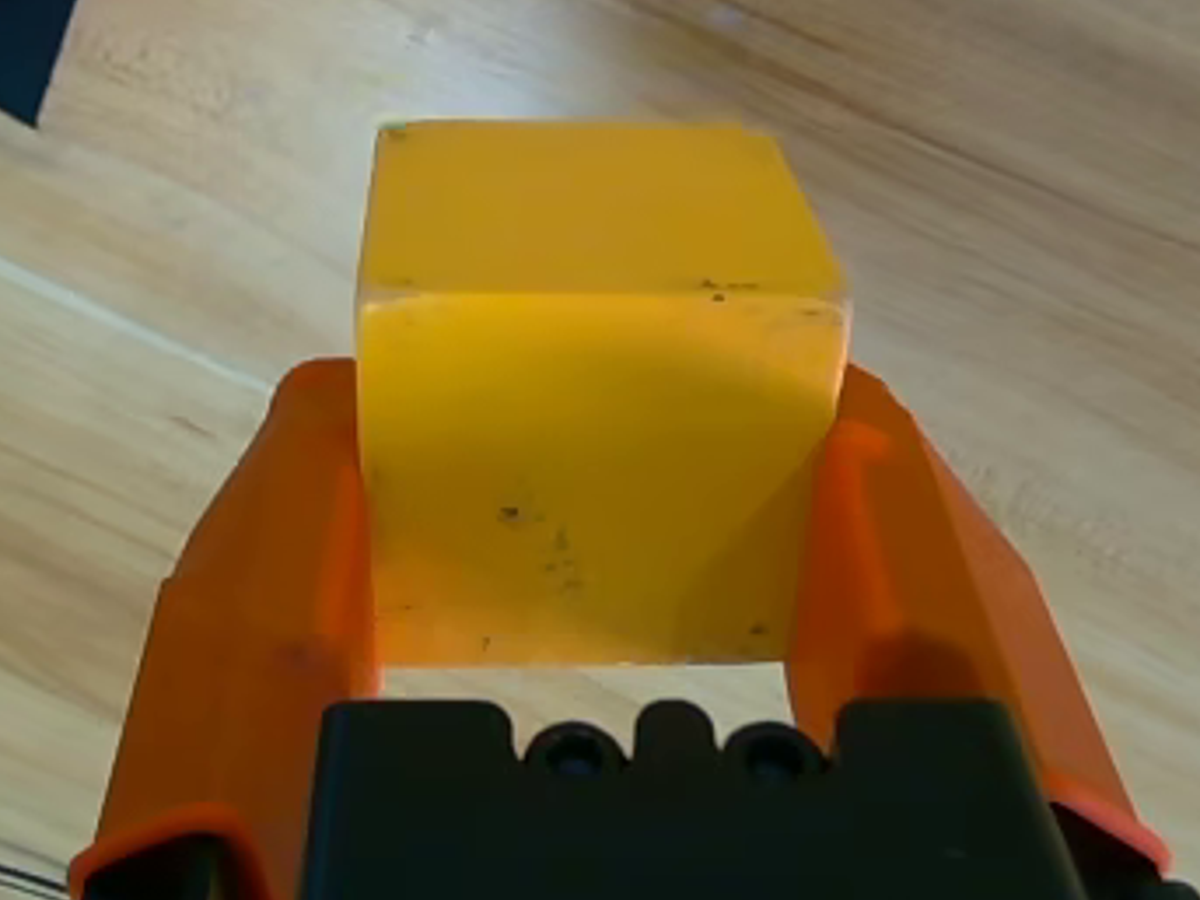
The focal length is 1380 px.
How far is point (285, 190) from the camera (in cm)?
25.1
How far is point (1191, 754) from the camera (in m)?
0.258
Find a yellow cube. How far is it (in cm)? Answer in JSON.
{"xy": [600, 306], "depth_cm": 11.9}
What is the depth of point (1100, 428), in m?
0.240
